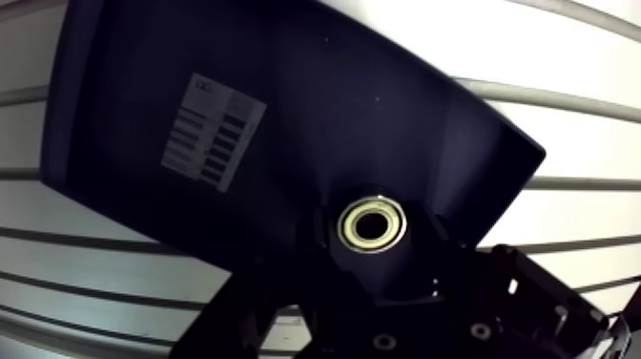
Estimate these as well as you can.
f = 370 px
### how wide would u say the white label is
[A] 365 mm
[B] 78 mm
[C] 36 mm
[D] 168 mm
[C]

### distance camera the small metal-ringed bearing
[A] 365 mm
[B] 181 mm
[B]

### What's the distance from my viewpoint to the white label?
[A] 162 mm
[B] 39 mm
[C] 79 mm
[A]

